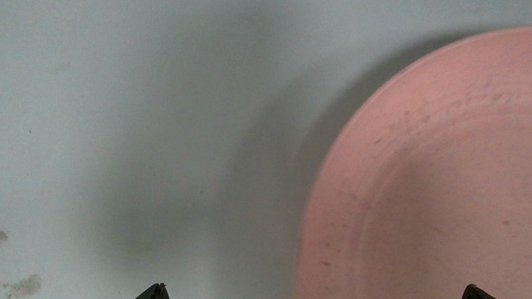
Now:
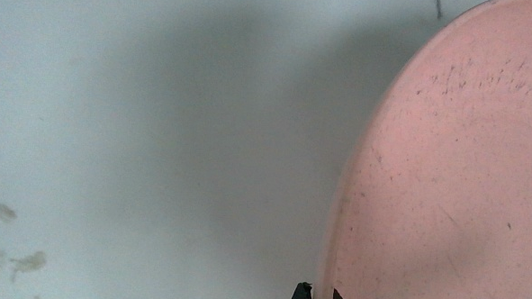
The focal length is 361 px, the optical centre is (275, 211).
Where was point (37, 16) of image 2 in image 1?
[20, 21]
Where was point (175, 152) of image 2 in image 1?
[173, 158]
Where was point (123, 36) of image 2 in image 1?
[112, 35]
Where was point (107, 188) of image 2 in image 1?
[102, 202]
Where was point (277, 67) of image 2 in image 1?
[281, 57]
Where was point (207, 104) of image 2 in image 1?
[205, 103]
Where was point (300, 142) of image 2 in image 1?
[311, 138]
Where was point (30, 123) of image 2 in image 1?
[17, 137]
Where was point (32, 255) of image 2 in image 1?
[26, 279]
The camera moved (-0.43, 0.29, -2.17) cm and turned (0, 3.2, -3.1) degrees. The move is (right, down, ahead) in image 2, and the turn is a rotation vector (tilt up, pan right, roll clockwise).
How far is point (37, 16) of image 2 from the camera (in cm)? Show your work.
Same point in image 1: (20, 21)
Lens distortion: small
Without the rotation = (20, 21) rotated by (0, -3.2, 3.1) degrees = (0, -2)
Shift in x = 0 - 37 = -37 px
Pixels from centre = 0 - 275 = -275 px
Depth = (focal length × move right - pixels from centre × move ahead) / shift = (361 × (-0.43) - (-275) × (-2.17)) / (-37) = (-155.23 - 596.75) / (-37) = -751.98 / (-37) = 20.3 cm
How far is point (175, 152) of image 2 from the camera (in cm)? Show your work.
Same point in image 1: (173, 158)
Lens distortion: small
Without the rotation = (173, 158) rotated by (0, -3.2, 3.1) degrees = (154, 151)
Shift in x = 154 - 175 = -21 px
Pixels from centre = 154 - 275 = -121 px
Depth = (focal length × move right - pixels from centre × move ahead) / shift = (361 × (-0.43) - (-121) × (-2.17)) / (-21) = (-155.23 - 262.57) / (-21) = -417.8 / (-21) = 19.9 cm
